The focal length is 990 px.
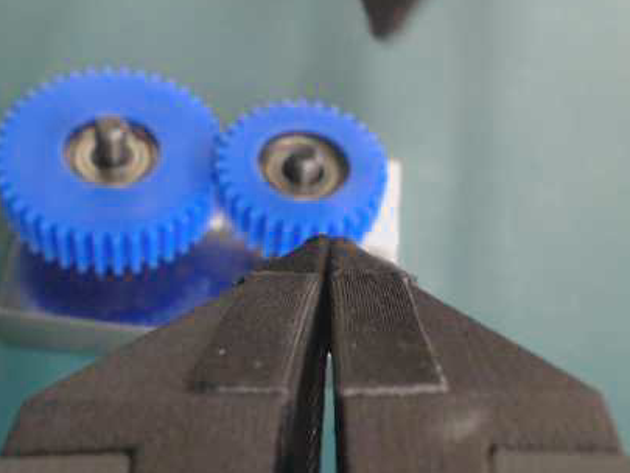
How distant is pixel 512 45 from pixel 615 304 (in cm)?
14.5

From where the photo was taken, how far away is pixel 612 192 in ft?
1.370

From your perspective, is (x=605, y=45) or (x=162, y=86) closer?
(x=162, y=86)

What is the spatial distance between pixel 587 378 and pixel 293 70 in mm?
182

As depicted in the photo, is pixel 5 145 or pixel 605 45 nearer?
pixel 5 145

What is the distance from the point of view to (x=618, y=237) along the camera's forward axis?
1.321 ft

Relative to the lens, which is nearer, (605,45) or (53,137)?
(53,137)

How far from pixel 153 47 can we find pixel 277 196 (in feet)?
0.490

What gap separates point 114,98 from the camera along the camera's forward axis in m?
0.334

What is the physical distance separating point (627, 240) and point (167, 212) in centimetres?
19.8

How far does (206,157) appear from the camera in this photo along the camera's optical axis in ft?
1.064

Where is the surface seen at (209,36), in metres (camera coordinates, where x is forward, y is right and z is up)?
(0.440, -0.047, 0.089)

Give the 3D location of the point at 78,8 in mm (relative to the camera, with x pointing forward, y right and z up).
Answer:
(439, -104, 101)

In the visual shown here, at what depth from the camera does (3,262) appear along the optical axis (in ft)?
1.175

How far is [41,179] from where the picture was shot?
30.8 centimetres

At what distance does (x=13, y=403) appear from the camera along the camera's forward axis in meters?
0.327

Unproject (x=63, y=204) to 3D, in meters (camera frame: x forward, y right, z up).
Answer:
(0.303, -0.076, 0.010)

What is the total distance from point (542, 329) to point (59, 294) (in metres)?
0.175

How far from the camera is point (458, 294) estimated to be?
375mm

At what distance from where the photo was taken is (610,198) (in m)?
0.415

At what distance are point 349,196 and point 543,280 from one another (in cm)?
10.8
